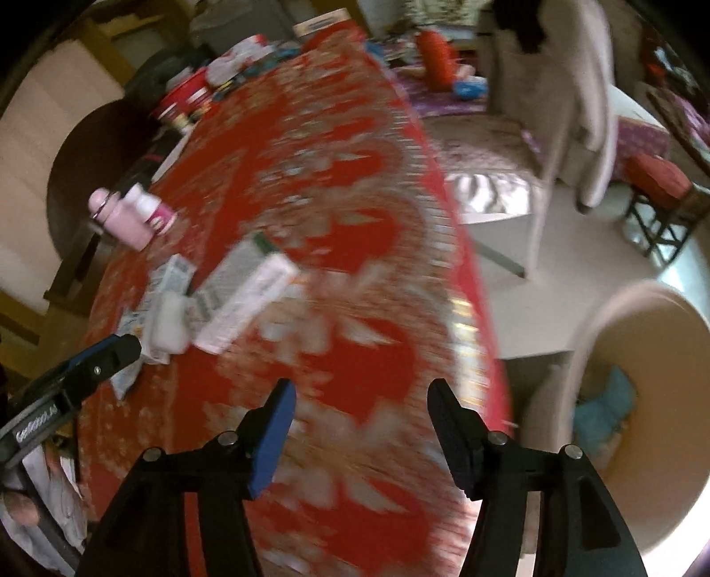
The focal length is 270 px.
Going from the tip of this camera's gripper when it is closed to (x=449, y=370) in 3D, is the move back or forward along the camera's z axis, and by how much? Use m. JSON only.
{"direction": "forward", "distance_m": 0.020}

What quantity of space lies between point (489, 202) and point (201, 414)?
0.685 metres

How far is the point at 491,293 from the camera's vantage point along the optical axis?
90.3 centimetres

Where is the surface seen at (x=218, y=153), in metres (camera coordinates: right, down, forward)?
(-0.300, -0.353, 0.463)

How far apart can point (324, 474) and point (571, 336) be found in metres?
0.965

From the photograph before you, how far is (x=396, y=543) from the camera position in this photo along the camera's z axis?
11.5 cm

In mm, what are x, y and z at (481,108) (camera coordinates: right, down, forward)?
(453, -757, 709)

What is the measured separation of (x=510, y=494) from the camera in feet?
0.164

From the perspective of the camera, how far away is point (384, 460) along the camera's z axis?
0.460 ft

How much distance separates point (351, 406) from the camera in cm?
16.0

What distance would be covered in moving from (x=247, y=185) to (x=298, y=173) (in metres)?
0.090

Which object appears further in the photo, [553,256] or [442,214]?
[553,256]

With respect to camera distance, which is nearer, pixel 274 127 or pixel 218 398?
pixel 218 398

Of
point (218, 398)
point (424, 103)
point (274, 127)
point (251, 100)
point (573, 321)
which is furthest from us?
point (424, 103)

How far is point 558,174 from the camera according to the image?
0.489 metres

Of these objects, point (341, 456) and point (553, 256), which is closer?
point (341, 456)

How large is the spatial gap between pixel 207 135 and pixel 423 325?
87.8 cm

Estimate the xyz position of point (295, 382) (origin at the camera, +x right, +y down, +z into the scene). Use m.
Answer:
(-0.042, 0.045, 0.180)

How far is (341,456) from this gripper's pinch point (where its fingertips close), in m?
0.052

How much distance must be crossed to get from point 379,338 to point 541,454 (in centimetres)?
12.0

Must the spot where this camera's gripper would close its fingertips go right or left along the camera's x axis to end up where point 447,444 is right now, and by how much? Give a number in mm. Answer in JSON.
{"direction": "right", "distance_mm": 31}

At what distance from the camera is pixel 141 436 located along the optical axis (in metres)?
0.219

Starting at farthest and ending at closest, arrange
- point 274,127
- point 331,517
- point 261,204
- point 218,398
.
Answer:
point 274,127 → point 261,204 → point 218,398 → point 331,517

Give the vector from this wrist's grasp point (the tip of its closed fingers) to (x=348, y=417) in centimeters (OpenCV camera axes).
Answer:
(-0.7, 2.5, 2.9)

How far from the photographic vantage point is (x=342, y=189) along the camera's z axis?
245 mm

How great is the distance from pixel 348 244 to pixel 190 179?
498mm

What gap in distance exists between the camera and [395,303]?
17.8 centimetres
